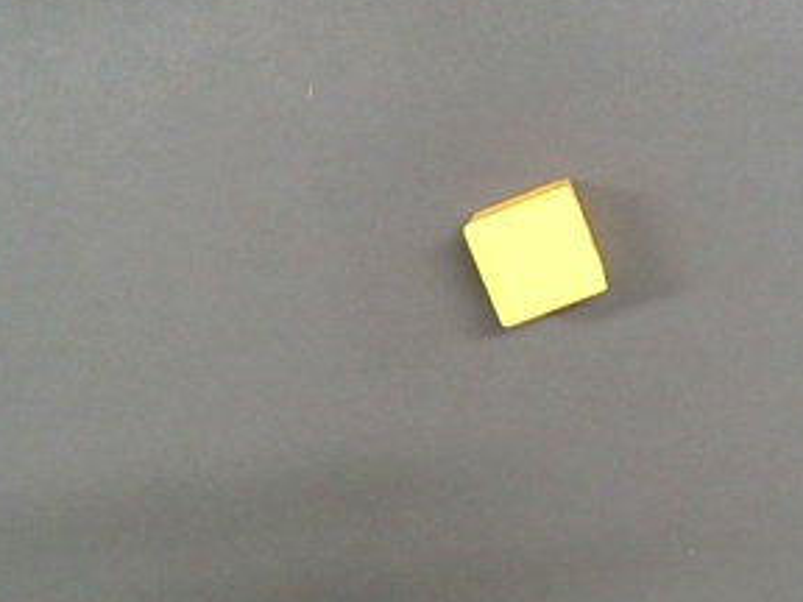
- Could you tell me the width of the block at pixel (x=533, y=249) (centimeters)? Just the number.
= 5.2
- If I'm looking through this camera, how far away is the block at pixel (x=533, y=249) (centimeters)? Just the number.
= 47.9
